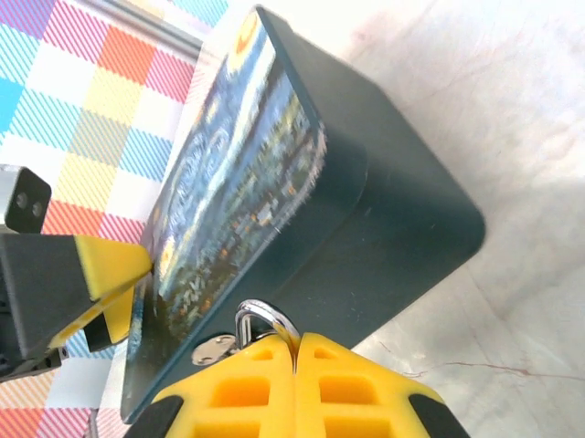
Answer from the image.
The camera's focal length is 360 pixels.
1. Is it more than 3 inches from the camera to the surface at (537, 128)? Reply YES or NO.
YES
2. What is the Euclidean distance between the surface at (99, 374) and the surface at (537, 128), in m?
Best guess: 0.759 meters.
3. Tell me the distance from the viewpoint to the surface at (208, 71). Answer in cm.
I'd say 57.8 centimeters.
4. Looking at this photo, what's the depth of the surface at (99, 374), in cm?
Roughly 65.7 centimeters from the viewpoint.
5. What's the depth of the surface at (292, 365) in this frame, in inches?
Around 2.9 inches.
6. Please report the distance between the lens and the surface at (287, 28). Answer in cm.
Estimated at 14.9 centimeters.
